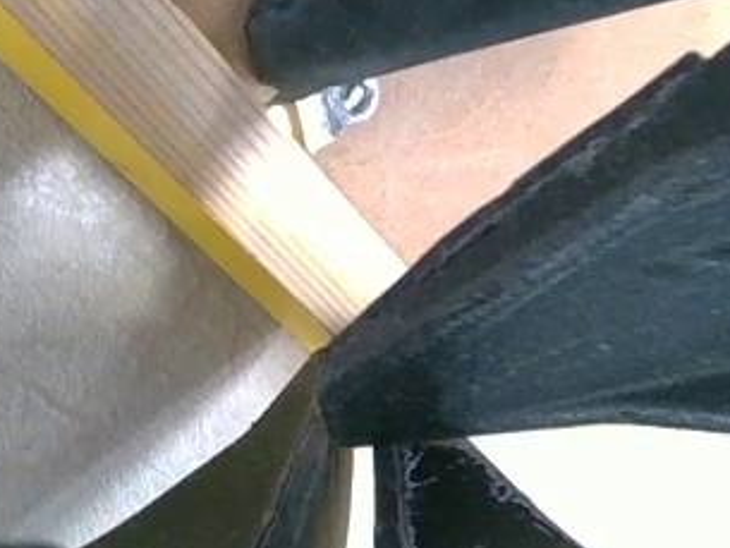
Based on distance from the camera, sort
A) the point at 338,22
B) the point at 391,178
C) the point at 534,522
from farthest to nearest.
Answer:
the point at 391,178 > the point at 338,22 > the point at 534,522

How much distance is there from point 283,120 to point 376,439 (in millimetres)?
56

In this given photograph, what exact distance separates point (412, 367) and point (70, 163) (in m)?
0.063

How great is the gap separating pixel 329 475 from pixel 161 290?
0.195 ft

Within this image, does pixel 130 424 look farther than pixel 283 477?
Yes

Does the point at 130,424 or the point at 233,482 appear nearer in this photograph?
the point at 233,482

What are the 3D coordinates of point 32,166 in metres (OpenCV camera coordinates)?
(-0.042, -0.014, 0.131)

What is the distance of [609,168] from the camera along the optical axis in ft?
0.255

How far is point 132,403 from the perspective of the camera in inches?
5.86

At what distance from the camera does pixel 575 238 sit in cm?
7.9

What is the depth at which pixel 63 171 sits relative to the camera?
0.133 m

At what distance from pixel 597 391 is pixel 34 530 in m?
0.084

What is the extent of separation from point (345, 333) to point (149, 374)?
5.7cm

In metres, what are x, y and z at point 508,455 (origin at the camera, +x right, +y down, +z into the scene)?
(0.028, 0.035, 0.202)

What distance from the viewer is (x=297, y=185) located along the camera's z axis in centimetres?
13.8

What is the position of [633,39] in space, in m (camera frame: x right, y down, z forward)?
(0.051, -0.044, 0.189)

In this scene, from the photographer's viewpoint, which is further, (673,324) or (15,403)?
(15,403)

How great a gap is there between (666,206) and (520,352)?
0.85 inches

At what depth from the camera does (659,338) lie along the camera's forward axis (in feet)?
0.302

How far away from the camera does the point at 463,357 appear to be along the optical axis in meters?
0.091

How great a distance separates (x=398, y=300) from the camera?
0.310 ft

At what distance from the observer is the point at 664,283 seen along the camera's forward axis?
3.33 inches

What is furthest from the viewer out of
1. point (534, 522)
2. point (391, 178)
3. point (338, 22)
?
point (391, 178)
